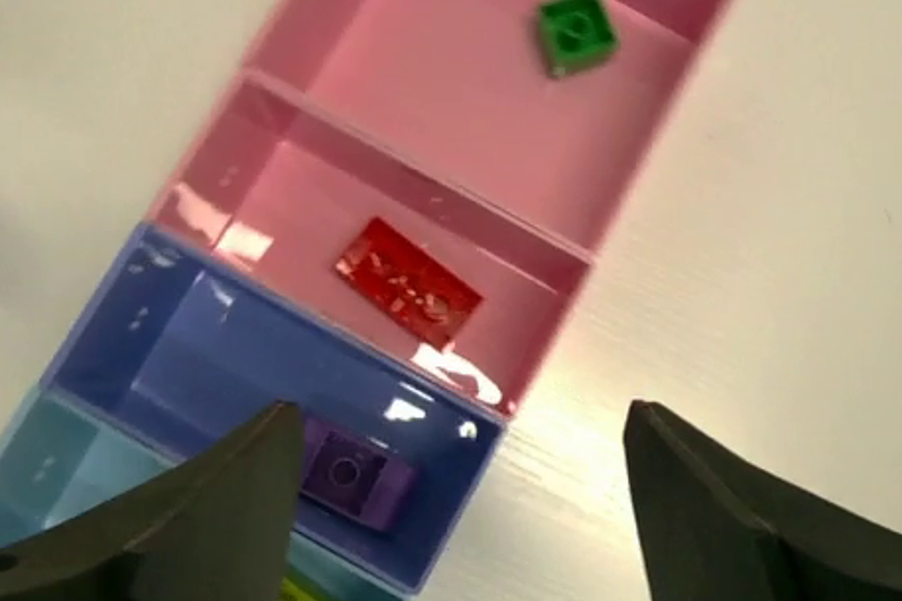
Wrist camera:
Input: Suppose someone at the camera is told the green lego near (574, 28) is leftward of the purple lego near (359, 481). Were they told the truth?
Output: No
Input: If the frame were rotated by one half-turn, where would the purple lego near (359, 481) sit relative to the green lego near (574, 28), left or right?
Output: Right
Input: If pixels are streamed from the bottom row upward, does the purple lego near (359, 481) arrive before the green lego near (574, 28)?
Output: Yes
